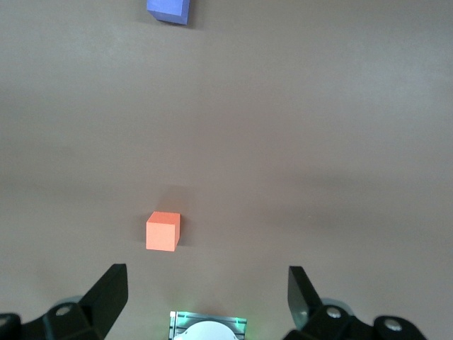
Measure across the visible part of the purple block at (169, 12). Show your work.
True span ≈ 6.8 cm
Endpoints: (150, 12), (188, 12)
Span in the image = 188 - 150 = 38 px
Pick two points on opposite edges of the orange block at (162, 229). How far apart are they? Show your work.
True span ≈ 8.3 cm
Endpoints: (161, 250), (164, 212)
Span in the image = √((164 - 161)² + (250 - 212)²) = 38 px
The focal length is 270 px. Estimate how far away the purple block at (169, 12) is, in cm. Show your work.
Distance = focal length · true span / span in the image = 270 · 6.8 / 38 = 48.3 cm
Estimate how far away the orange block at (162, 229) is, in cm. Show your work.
Distance = focal length · true span / span in the image = 270 · 8.3 / 38 = 59.0 cm
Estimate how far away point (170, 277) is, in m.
0.67
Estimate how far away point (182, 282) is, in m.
0.67
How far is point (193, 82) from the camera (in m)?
0.55
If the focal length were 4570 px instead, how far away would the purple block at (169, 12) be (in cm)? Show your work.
Distance = focal length · true span / span in the image = 4570 · 6.8 / 38 = 817.8 cm
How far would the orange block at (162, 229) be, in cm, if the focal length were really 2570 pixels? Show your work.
Distance = focal length · true span / span in the image = 2570 · 8.3 / 38 = 561.3 cm
